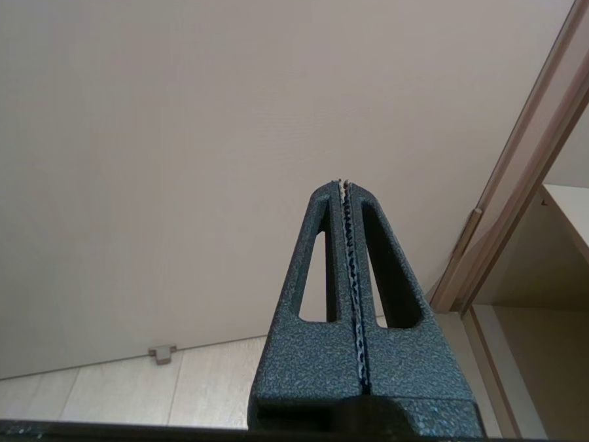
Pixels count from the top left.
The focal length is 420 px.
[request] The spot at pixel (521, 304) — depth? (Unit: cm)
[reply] 91.9 cm.
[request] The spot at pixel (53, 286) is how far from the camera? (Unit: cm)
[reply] Close to 66.8 cm.
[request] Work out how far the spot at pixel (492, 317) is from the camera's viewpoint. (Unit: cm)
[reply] I'd say 90.2 cm.
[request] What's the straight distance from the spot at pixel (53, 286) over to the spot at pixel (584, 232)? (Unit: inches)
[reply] I get 32.0 in.
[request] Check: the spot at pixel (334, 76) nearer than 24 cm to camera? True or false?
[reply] false
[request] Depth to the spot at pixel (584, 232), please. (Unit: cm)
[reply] Depth: 60.0 cm.
